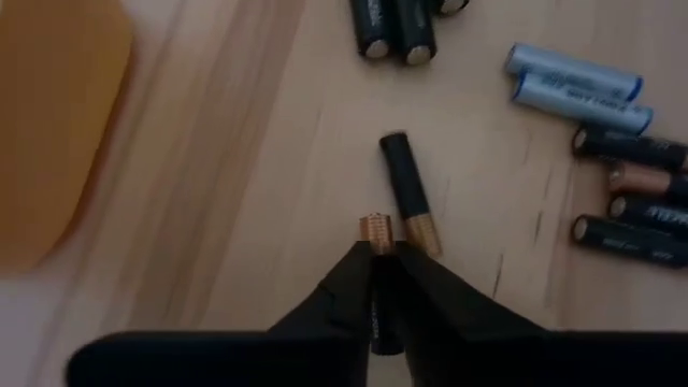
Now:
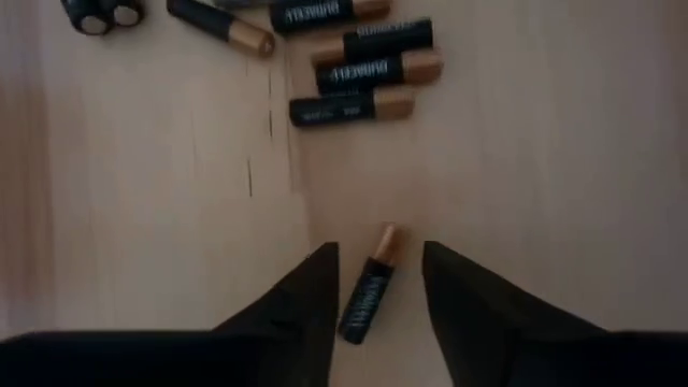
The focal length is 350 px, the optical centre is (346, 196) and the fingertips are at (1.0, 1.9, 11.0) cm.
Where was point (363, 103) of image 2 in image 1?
[678, 251]
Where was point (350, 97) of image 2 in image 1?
[664, 240]
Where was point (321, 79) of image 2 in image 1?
[631, 208]
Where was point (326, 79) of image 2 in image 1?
[639, 211]
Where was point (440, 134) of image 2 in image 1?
out of view
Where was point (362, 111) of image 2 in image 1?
[674, 258]
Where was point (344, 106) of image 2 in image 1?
[655, 247]
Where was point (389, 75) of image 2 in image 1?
out of view
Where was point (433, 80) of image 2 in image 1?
out of view
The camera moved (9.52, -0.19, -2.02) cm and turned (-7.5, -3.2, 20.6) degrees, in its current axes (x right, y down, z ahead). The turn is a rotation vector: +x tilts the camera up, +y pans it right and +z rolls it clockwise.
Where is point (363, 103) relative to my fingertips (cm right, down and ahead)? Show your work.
In image 1: (678, 251)
Lens distortion: small
Without the rotation = (678, 251) rotated by (7.5, 3.2, -20.6) degrees = (710, 76)
Parallax in x = 710 - 363 = 347 px
Pixels from centre = 710 - 346 = 364 px
Depth = (focal length * move right - pixels from centre * move ahead) / parallax = (350 * 9.52 - 364 * (-2.02)) / 347 = (3332 - (-735.28)) / 347 = 4067.28 / 347 = 11.7 cm
Right of the camera = (x - centre x) * depth / focal length = (363 - 346) * 11.7 / 350 = 0.6 cm
Down from the camera = (y - centre y) * depth / focal length = (103 - 196) * 11.7 / 350 = -3.1 cm
Offset = (right, down, depth) - fingertips = (0.6, -3.1, 11.7) - (1.0, 1.9, 11.0) = (-0.4, -5.0, 0.7) cm
Would closing now pinch that exact spot? no
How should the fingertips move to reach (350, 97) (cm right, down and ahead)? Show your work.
In image 1: (664, 240)
Lens distortion: small
Without the rotation = (664, 240) rotated by (7.5, 3.2, -20.6) degrees = (693, 70)
Parallax in x = 693 - 350 = 343 px
Pixels from centre = 693 - 346 = 347 px
Depth = (focal length * move right - pixels from centre * move ahead) / parallax = (350 * 9.52 - 347 * (-2.02)) / 343 = (3332 - (-700.94)) / 343 = 4032.94 / 343 = 11.8 cm
Right of the camera = (x - centre x) * depth / focal length = (350 - 346) * 11.8 / 350 = 0.1 cm
Down from the camera = (y - centre y) * depth / focal length = (97 - 196) * 11.8 / 350 = -3.3 cm
Offset = (right, down, depth) - fingertips = (0.1, -3.3, 11.8) - (1.0, 1.9, 11.0) = (-0.9, -5.2, 0.8) cm
Would closing now pinch that exact spot? no
